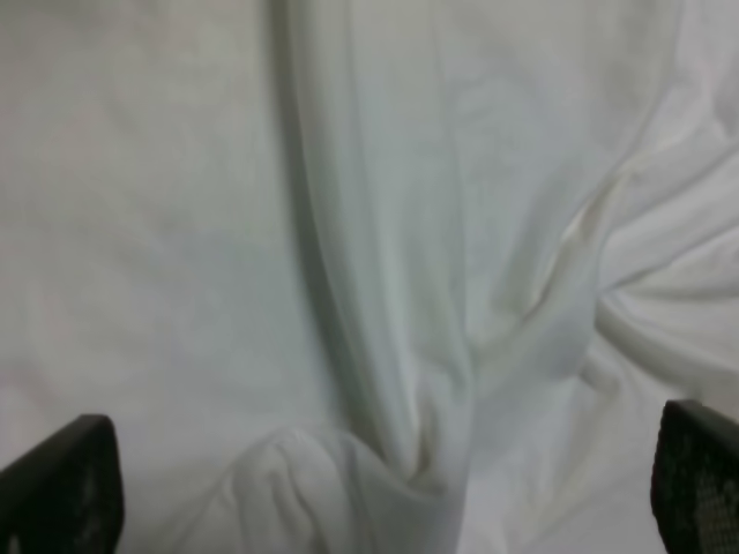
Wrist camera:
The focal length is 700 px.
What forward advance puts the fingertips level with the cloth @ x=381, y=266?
Roughly 0.119 meters.

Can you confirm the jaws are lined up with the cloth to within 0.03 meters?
yes

